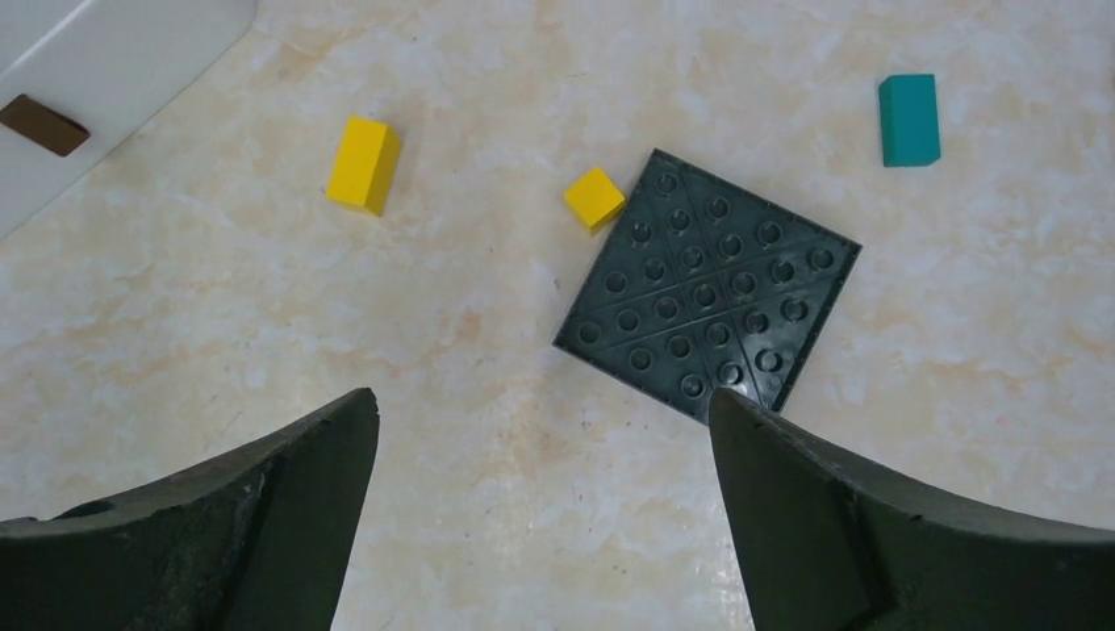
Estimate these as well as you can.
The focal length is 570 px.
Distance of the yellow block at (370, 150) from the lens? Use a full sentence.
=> From where the picture was taken, the yellow block at (370, 150) is about 32.4 cm away.
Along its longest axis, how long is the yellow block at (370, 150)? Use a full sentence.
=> The maximum extent of the yellow block at (370, 150) is roughly 5.1 cm.
